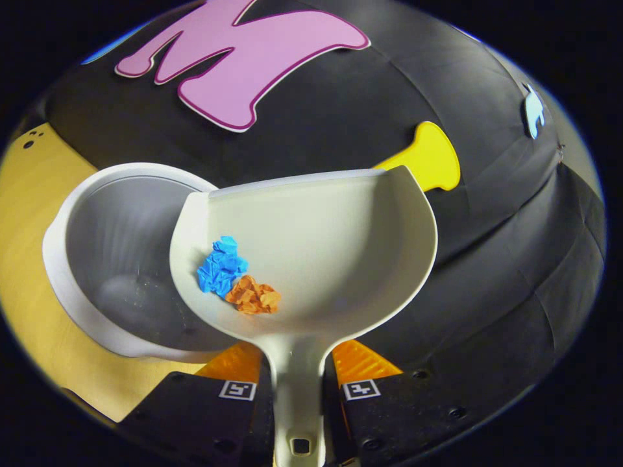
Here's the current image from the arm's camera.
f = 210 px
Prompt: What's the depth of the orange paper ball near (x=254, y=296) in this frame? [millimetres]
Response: 144 mm

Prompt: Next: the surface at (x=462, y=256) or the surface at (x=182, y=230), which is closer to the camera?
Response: The surface at (x=182, y=230)

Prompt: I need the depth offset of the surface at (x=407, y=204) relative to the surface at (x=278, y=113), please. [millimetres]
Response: -71 mm

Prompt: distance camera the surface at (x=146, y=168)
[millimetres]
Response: 167 mm

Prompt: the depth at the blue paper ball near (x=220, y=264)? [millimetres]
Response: 151 mm

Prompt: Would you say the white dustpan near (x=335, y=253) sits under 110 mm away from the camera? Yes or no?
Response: No

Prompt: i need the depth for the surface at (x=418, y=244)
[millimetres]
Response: 135 mm

